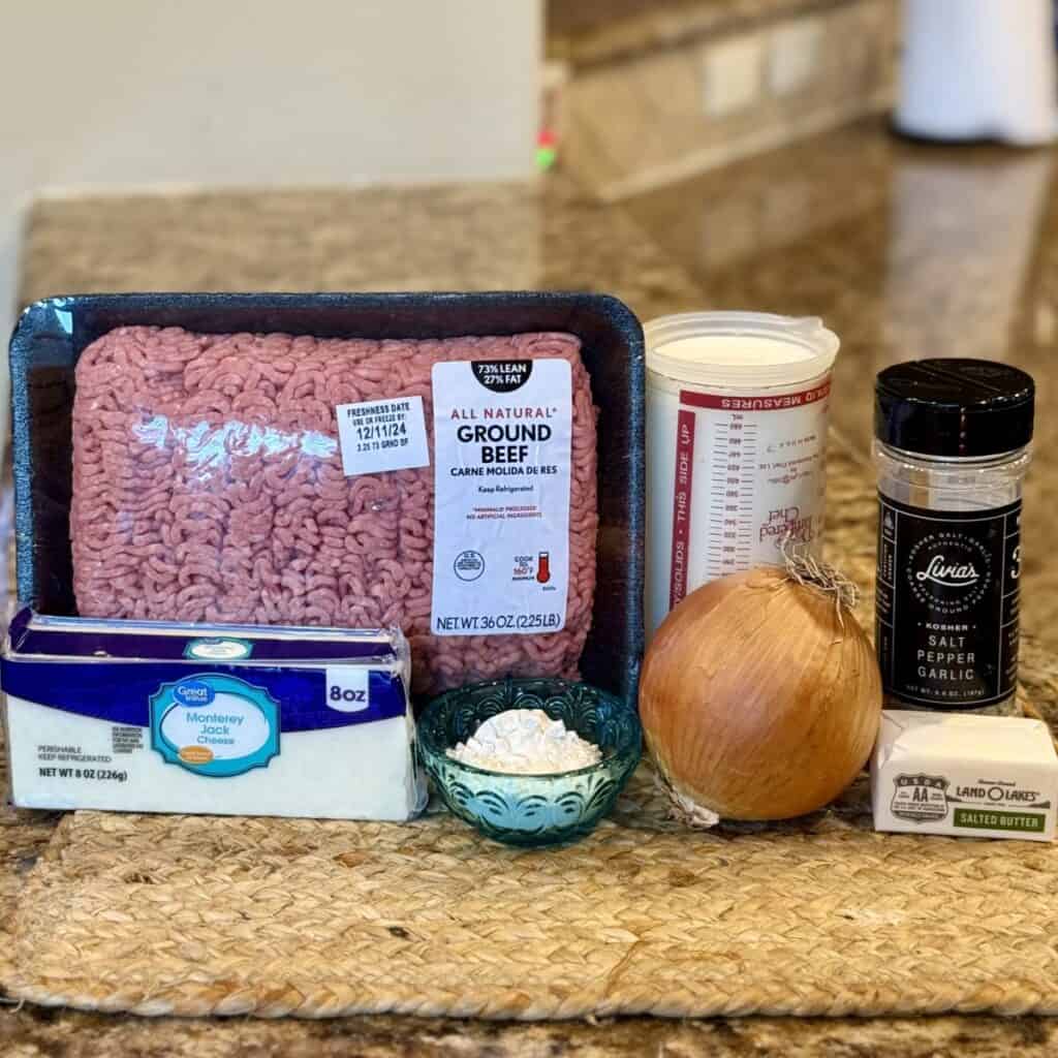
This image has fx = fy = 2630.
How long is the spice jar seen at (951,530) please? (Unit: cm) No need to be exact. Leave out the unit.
13
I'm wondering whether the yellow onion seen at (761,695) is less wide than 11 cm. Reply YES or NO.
YES
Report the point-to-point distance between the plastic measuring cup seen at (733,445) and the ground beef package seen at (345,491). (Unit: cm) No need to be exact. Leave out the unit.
14
